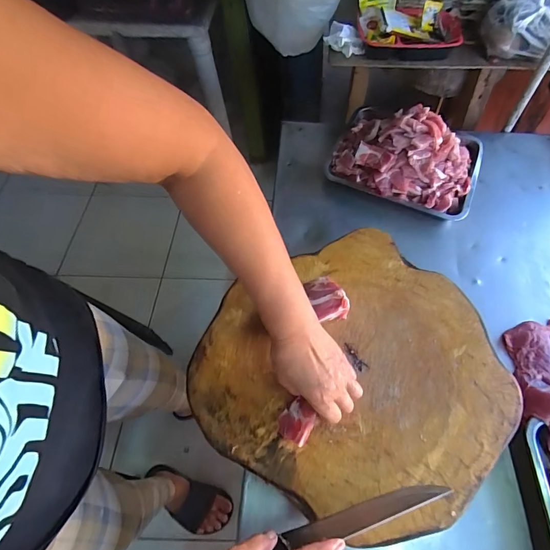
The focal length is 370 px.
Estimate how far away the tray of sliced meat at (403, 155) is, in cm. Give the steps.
Opposite edges: (342, 136), (475, 183)
Actual span ≈ 29.6 cm
Apparent span = sqrt((475 - 342)^2 + (183 - 136)^2) = 141 px
Depth = focal length * actual span / apparent span = 370 * 29.6 / 141 = 77.7 cm
